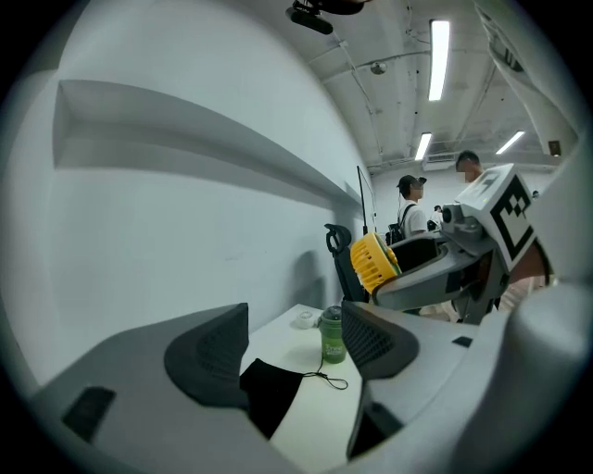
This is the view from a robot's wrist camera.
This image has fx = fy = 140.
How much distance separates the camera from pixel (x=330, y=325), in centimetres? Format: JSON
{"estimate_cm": 29.2}

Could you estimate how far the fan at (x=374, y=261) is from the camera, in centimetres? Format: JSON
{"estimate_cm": 12.4}

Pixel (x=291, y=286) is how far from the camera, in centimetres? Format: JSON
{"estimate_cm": 75.6}

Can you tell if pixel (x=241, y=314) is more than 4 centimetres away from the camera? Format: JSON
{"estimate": true}

